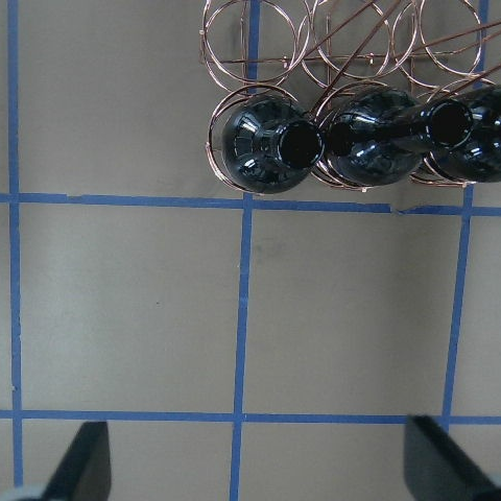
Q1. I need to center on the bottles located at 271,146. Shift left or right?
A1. right

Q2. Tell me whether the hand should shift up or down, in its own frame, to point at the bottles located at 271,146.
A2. up

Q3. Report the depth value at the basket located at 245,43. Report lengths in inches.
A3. 19.3 inches

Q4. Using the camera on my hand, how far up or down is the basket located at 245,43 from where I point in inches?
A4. 9.3 inches up

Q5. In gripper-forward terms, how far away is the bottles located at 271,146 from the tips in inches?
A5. 4.5 inches

